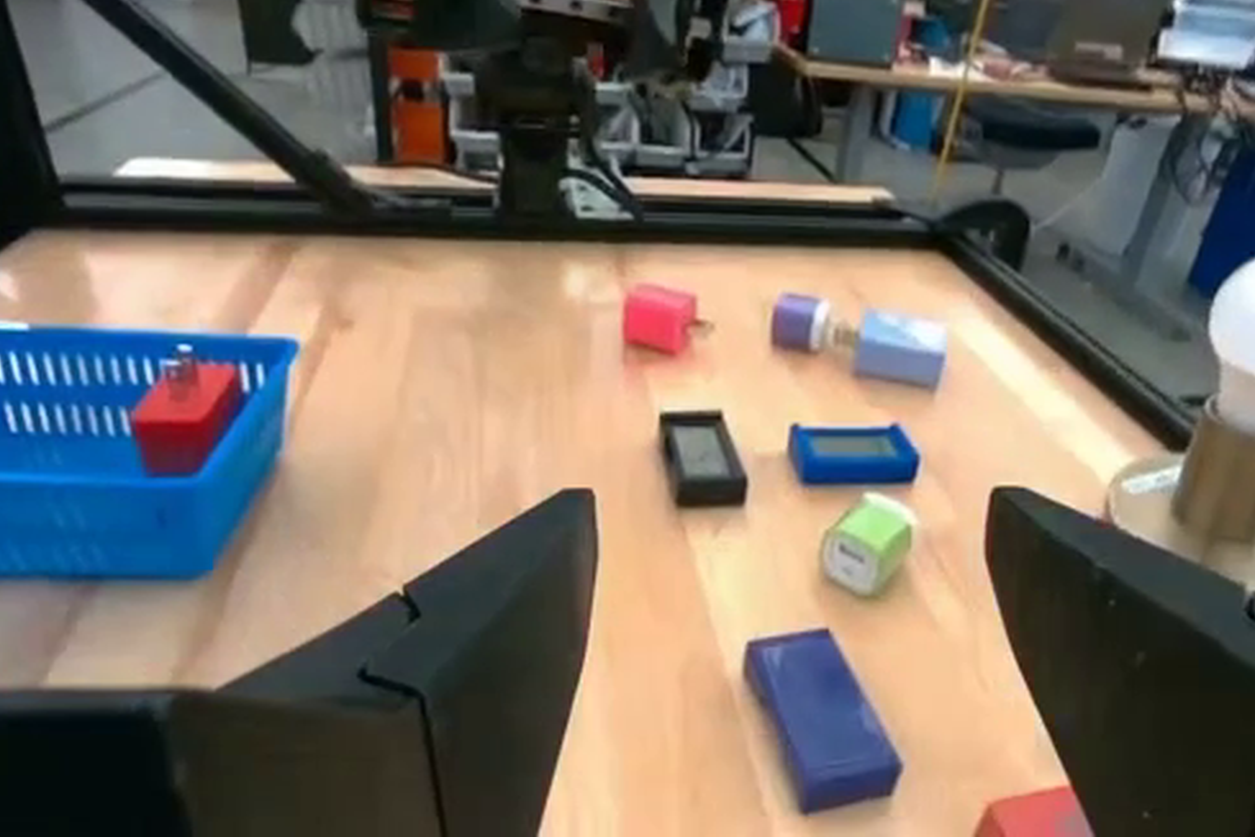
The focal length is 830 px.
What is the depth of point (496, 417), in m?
0.443
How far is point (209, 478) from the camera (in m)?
0.301
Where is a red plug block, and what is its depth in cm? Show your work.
Location: (183, 414)
Opposite edges: (149, 391), (220, 437)
Span in the image = √((220 − 149)² + (437 − 391)²) = 85 px
Real span ≈ 3.3 cm
Distance from the camera = focal length × real span ÷ span in the image = 830 × 3.3 ÷ 85 = 32.2 cm
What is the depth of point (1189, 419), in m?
0.486
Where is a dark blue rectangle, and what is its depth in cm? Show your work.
Location: (840, 756)
Opposite edges: (778, 735), (866, 699)
Span in the image = √((866 − 778)² + (735 − 699)²) = 95 px
Real span ≈ 3.3 cm
Distance from the camera = focal length × real span ÷ span in the image = 830 × 3.3 ÷ 95 = 28.8 cm
